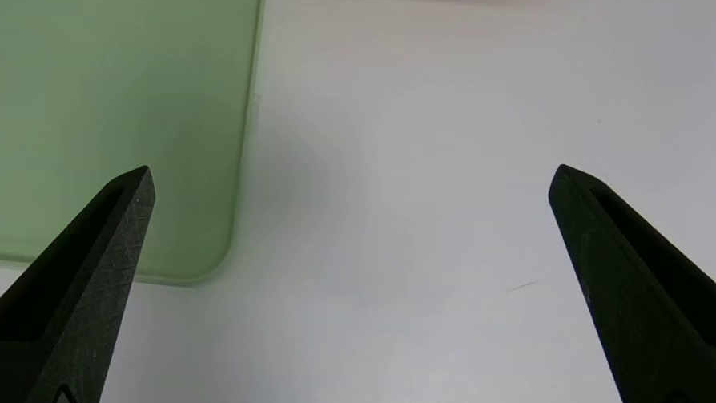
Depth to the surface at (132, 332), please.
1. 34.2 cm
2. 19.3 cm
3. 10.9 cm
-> 1.
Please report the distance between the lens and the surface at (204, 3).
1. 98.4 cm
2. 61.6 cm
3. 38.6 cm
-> 3.
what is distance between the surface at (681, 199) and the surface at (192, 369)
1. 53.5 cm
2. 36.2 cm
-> 2.
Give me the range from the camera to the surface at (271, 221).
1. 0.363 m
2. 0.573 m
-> 1.
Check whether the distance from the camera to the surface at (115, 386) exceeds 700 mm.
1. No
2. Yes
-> 1.
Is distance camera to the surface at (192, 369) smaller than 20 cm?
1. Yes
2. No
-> 2.
